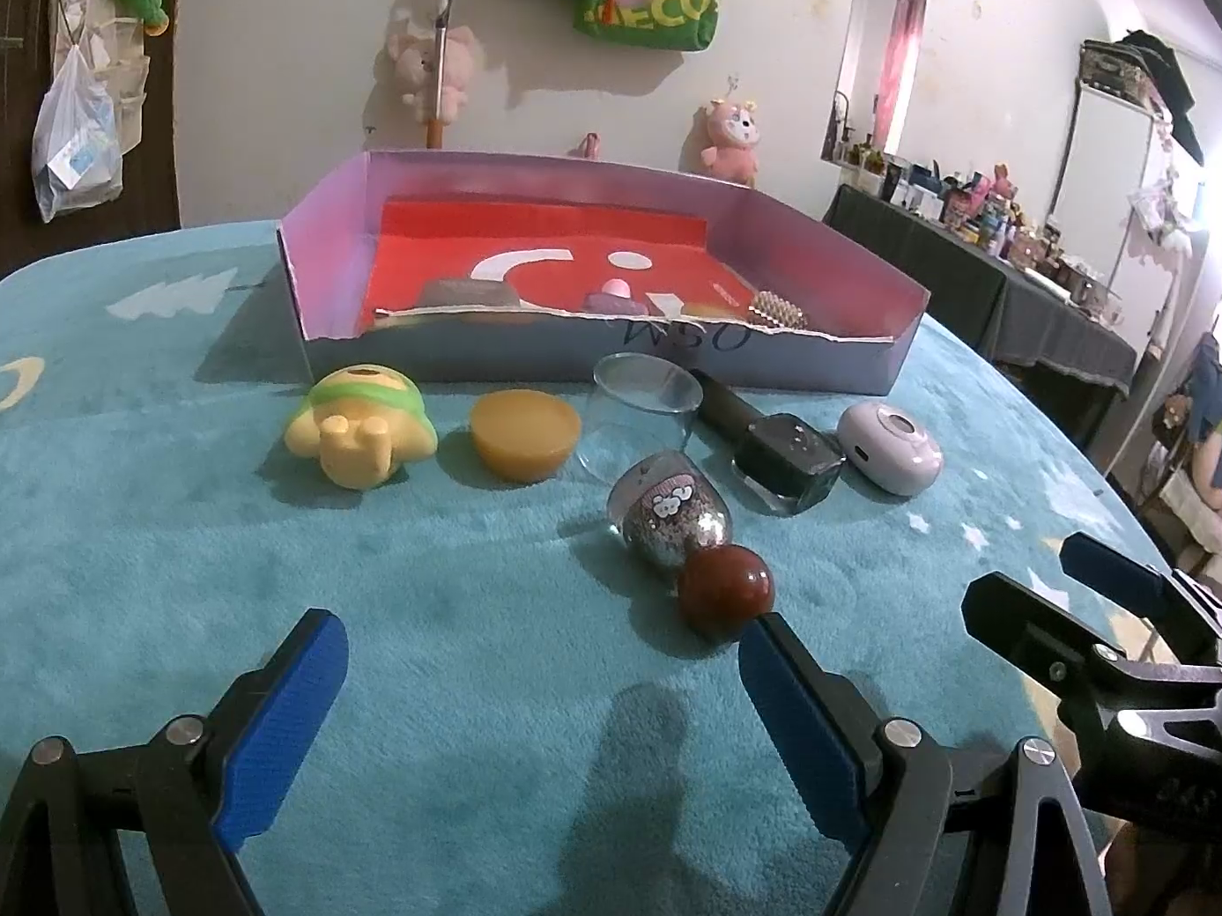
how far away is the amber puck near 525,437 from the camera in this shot 17.6 centimetres
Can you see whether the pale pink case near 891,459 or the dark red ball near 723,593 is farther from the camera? the pale pink case
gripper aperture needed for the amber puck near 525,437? 3.6 centimetres
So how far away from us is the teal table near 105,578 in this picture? 12.5 centimetres
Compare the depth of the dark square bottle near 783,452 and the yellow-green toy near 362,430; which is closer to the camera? the yellow-green toy
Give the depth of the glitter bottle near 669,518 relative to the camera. 14.3 centimetres
